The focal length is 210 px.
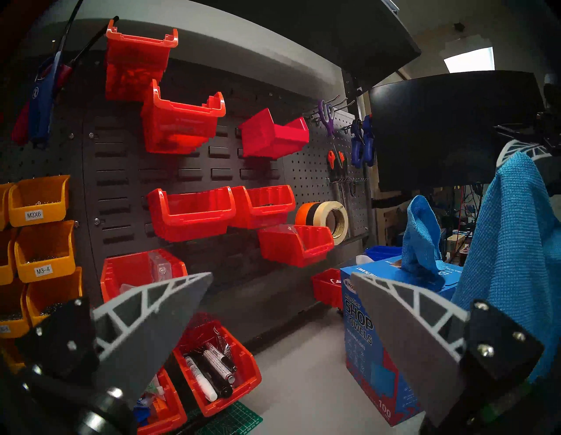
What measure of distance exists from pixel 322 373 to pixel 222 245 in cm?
36.4

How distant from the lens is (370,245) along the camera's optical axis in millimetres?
921

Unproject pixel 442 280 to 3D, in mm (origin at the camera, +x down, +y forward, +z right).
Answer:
(96, 297, 250)

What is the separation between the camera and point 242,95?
518 millimetres

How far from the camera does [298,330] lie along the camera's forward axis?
0.623 meters

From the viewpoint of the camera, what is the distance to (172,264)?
28.8cm

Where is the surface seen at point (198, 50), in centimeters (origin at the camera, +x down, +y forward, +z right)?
(-49.6, 55.0, -23.9)

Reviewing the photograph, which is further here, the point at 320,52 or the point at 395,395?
the point at 320,52

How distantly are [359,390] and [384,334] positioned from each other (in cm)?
43.2

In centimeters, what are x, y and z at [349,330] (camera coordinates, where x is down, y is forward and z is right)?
(23.0, 41.7, 14.2)

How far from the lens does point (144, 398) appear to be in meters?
0.246

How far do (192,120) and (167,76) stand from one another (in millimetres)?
224

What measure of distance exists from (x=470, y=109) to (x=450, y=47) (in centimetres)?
64.0

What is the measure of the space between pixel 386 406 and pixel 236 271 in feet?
1.293

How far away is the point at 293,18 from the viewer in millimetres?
522

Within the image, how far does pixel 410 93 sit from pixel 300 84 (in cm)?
42.6

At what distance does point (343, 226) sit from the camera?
0.578m

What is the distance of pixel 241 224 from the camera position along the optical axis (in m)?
0.379

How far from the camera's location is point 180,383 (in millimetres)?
395

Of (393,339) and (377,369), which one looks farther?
(377,369)

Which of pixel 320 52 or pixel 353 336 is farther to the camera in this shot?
pixel 320 52

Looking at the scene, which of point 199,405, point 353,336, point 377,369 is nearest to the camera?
point 199,405

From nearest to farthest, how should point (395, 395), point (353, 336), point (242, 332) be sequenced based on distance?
point (395, 395)
point (353, 336)
point (242, 332)
